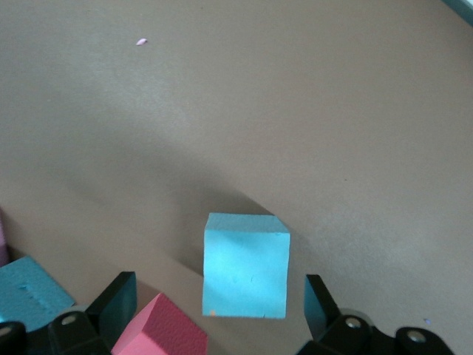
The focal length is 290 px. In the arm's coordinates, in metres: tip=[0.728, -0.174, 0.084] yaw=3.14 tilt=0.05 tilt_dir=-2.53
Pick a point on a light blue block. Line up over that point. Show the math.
Light blue block: pixel (245, 245)
Spot straight below the gripper: (221, 269)
Offset right in the image ≈ 0.017 m
Offset up in the image ≈ 0.016 m
Image right, in the arm's axes = (cos(yaw), sin(yaw)) = (cos(3.14), sin(3.14)) = (-1.000, 0.002)
Image up, in the arm's axes = (-sin(yaw), cos(yaw)) = (-0.002, -1.000)
Move = offset right · image right + offset up · image up = 0.017 · (-1.000, 0.002) + 0.016 · (-0.002, -1.000) = (-0.017, -0.016) m
New position = tip + move = (0.728, -0.174) + (-0.017, -0.016) = (0.711, -0.190) m
Length of the move = √((-0.017)² + (-0.016)²) = 0.023 m
Lined up to begin with (within 0.02 m)? 0.023 ≥ 0.02, so no
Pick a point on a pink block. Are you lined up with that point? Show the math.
Pink block: pixel (161, 329)
Spot straight below the gripper: (221, 269)
Offset right in the image ≈ -0.048 m
Offset up in the image ≈ -0.054 m
Image right, in the arm's axes = (cos(yaw), sin(yaw)) = (cos(3.14), sin(3.14)) = (-1.000, 0.002)
Image up, in the arm's axes = (-sin(yaw), cos(yaw)) = (-0.002, -1.000)
Move = offset right · image right + offset up · image up = -0.048 · (-1.000, 0.002) + (-0.054) · (-0.002, -1.000) = (0.048, 0.054) m
New position = tip + move = (0.728, -0.174) + (0.048, 0.054) = (0.776, -0.120) m
Length of the move = √(0.048² + 0.054²) = 0.072 m
Lined up (within 0.02 m)? 0.072 ≥ 0.02, so no
